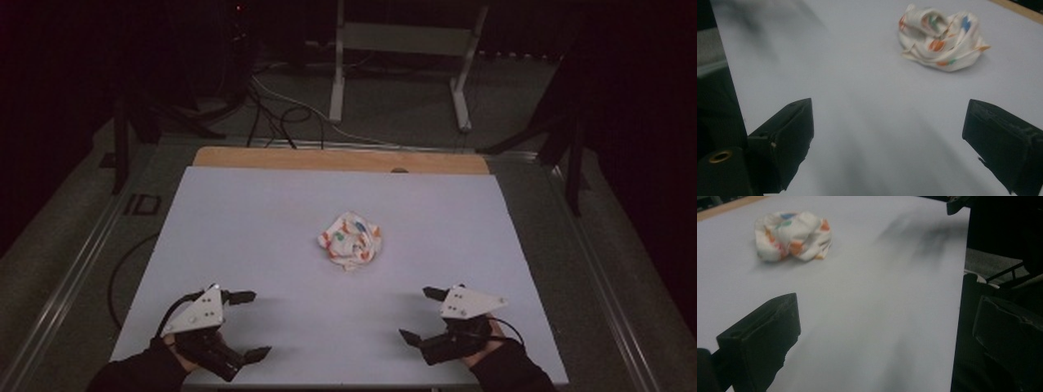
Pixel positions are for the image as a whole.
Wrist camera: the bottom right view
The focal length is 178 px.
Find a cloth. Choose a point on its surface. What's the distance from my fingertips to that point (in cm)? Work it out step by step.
Where the fingertips would meet: pixel (884, 306), depth ≈ 11.4 cm
Cloth: pixel (792, 235), depth ≈ 24.5 cm
Forward = object depth − fingertip depth = 24.5 − 11.4 = 13.1 cm
Right of the fingertips ≈ -11.7 cm
Down from the fingertips ≈ -8.9 cm
Straight-line distance = √(forward² + right² + down²) = √(13.1² + (-11.7)² + (-8.9)²) = 19.7 cm
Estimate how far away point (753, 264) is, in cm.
26.6
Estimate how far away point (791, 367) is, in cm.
16.6
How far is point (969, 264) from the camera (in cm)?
131.5
